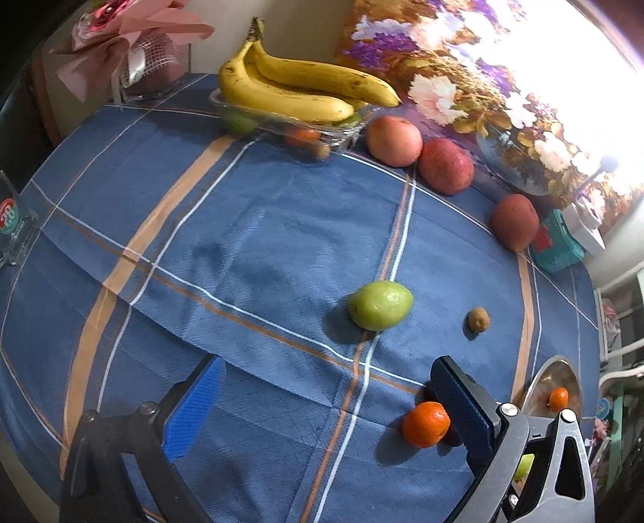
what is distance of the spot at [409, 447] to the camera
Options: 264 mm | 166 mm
166 mm
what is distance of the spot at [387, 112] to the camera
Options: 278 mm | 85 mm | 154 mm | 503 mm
278 mm
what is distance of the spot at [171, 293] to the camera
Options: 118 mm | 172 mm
172 mm
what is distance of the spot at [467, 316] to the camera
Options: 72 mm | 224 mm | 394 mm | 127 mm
224 mm
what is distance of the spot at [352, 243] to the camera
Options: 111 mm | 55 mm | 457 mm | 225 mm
225 mm
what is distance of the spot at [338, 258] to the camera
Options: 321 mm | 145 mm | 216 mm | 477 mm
216 mm
